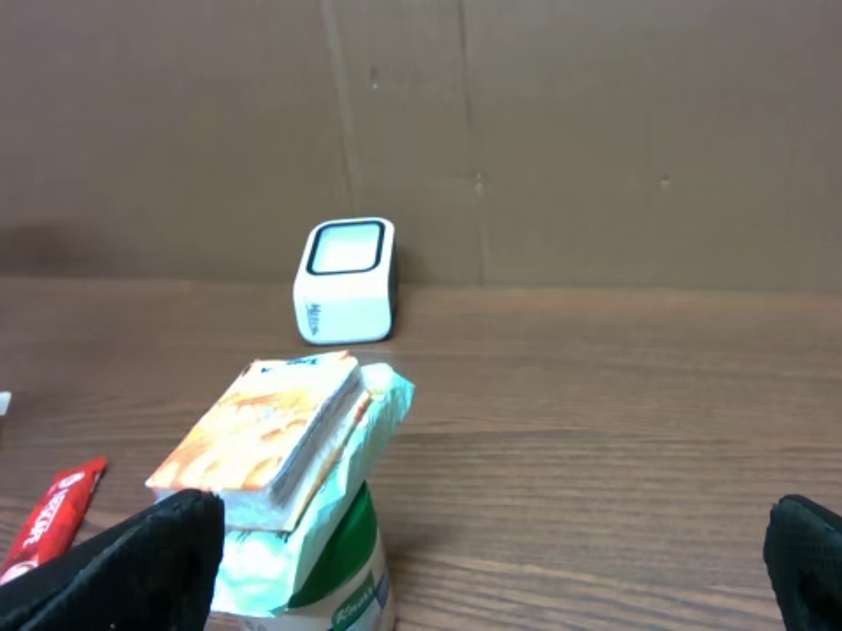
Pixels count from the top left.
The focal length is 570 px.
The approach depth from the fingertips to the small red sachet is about 18.6cm.
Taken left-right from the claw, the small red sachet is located 27.0cm left.
